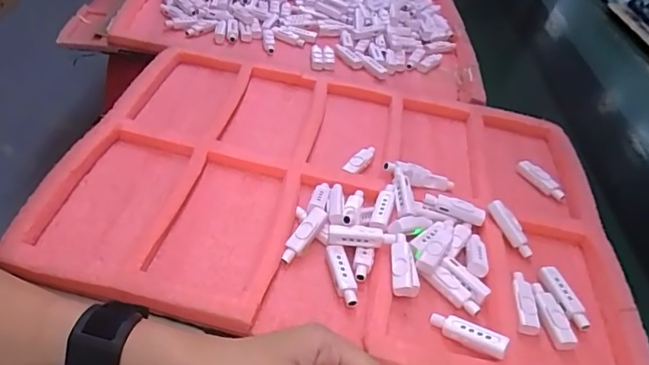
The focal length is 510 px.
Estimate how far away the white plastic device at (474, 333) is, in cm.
38.7
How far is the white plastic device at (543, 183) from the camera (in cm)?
55.0
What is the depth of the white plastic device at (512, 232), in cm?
47.2
